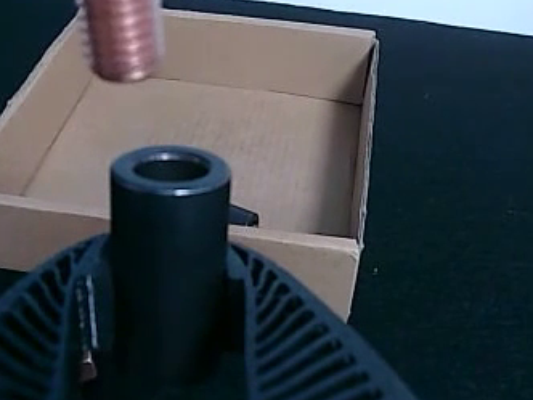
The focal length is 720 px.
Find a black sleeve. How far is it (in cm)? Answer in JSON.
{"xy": [169, 225], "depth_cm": 10.9}
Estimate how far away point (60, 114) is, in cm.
36.3
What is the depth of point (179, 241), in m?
0.111
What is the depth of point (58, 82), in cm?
36.0
